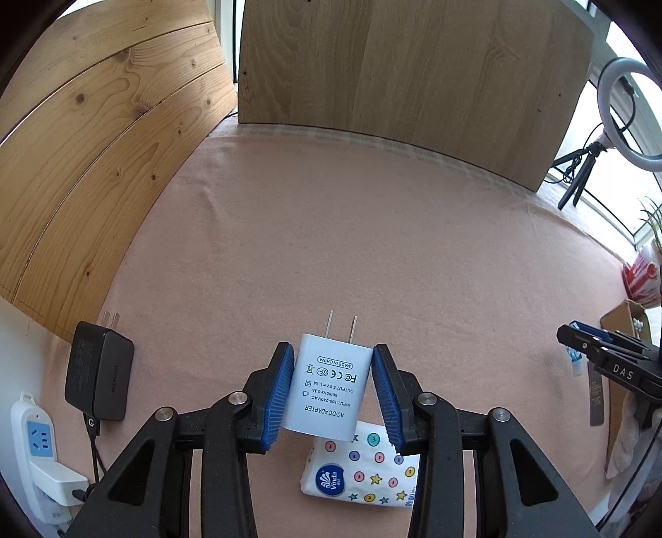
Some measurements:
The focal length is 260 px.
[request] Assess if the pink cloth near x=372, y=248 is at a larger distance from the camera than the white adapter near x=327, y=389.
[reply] Yes.
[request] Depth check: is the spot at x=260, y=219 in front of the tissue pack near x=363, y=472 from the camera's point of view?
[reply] No.
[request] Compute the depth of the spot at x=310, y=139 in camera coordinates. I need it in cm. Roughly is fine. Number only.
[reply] 31
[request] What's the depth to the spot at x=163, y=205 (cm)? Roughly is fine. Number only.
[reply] 22
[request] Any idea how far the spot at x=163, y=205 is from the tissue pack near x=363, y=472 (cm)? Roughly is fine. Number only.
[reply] 30
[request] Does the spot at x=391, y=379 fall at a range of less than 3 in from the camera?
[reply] No.
